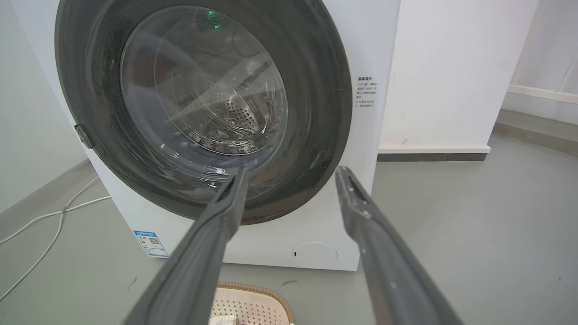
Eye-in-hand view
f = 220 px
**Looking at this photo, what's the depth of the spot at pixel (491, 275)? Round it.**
56 cm

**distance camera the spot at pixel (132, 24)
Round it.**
34 cm

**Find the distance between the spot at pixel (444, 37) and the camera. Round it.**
77 cm

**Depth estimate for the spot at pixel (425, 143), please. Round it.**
100 cm

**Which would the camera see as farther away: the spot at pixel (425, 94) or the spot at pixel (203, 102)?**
the spot at pixel (425, 94)

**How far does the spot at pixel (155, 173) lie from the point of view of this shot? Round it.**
47 cm

